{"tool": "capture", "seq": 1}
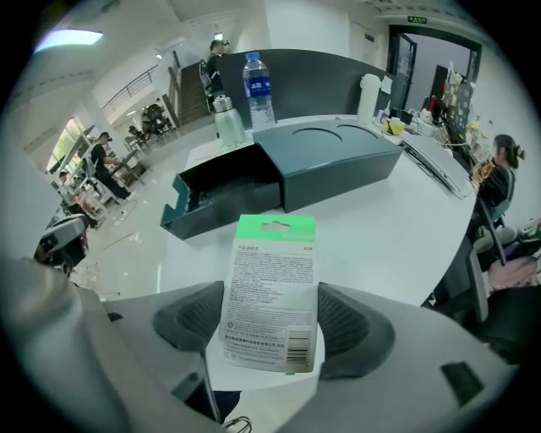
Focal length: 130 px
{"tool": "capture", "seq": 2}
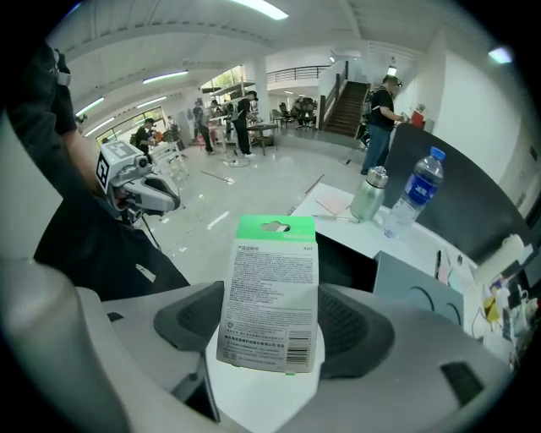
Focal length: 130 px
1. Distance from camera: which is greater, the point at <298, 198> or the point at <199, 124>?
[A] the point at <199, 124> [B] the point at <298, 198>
[A] the point at <199, 124>
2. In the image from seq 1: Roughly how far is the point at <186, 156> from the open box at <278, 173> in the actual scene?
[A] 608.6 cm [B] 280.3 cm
[B] 280.3 cm
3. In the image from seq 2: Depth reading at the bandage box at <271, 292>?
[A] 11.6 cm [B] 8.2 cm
[B] 8.2 cm
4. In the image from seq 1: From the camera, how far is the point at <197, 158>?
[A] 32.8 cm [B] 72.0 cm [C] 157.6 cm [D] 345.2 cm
[A] 32.8 cm
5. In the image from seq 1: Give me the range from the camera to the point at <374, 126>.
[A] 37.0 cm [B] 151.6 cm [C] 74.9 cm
[A] 37.0 cm
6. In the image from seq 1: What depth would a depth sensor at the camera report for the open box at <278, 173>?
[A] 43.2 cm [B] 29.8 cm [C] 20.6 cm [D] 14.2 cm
[D] 14.2 cm
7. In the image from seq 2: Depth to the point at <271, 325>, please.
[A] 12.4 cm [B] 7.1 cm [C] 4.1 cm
[B] 7.1 cm
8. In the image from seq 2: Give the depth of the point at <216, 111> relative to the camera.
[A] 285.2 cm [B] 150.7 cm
[A] 285.2 cm
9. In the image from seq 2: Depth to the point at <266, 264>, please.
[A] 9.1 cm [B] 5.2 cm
[A] 9.1 cm
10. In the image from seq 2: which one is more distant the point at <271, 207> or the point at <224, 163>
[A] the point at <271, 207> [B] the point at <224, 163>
[B] the point at <224, 163>
